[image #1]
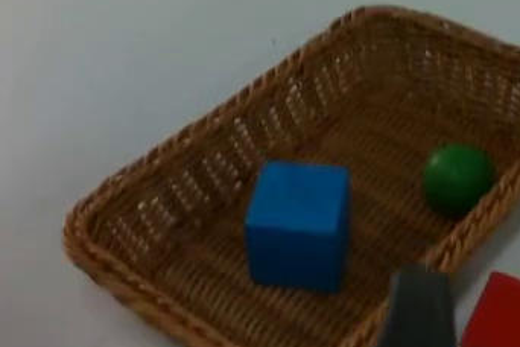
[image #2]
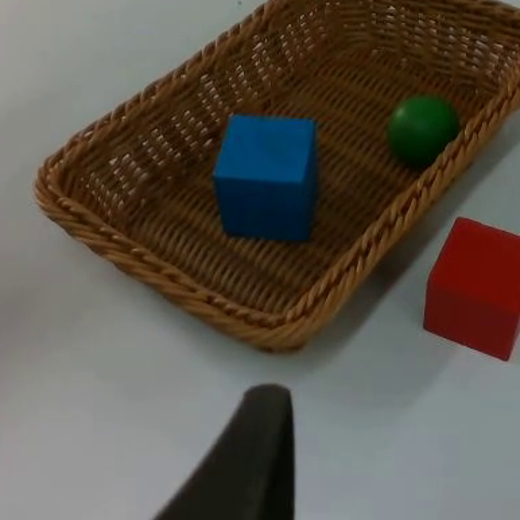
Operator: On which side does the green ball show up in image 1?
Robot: right
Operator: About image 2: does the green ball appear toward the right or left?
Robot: right
